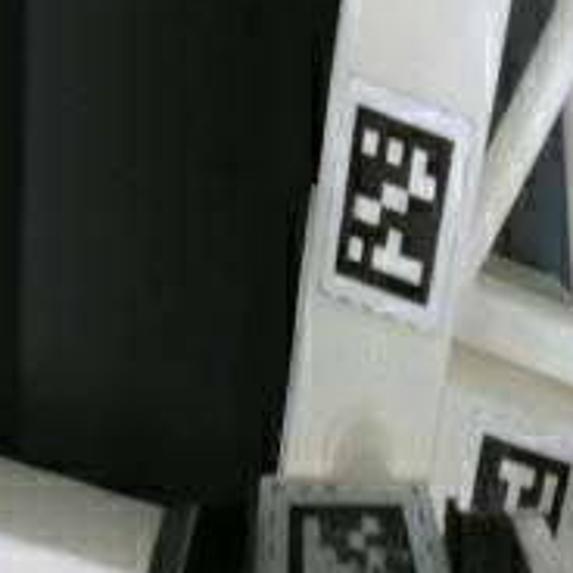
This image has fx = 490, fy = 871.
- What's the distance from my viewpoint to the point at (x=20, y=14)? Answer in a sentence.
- Its depth is about 19.3 cm.
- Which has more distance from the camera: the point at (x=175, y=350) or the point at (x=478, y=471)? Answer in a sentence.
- The point at (x=175, y=350), it's more distant.
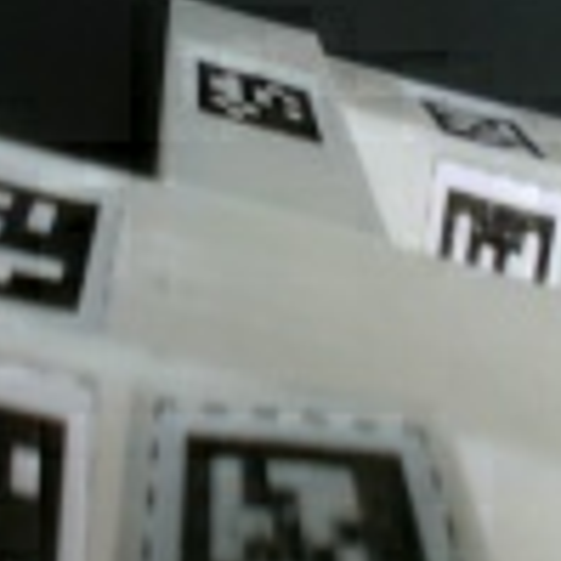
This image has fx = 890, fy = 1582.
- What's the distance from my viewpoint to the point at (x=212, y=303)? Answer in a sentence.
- Its depth is about 9.7 cm.
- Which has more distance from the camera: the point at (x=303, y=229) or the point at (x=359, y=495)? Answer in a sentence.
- The point at (x=303, y=229), it's more distant.
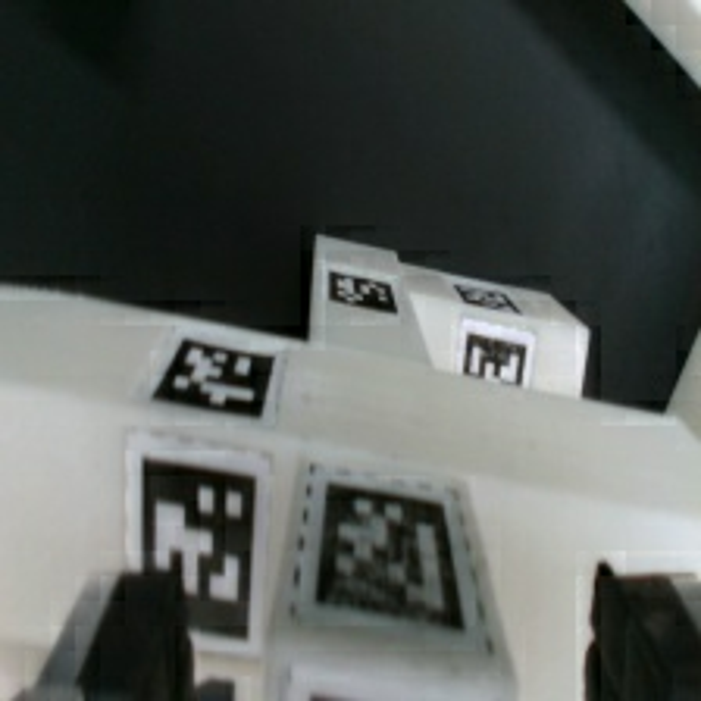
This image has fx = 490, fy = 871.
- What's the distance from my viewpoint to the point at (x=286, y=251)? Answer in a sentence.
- Its depth is about 18.1 cm.
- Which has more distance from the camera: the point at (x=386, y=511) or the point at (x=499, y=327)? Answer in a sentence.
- The point at (x=499, y=327), it's more distant.
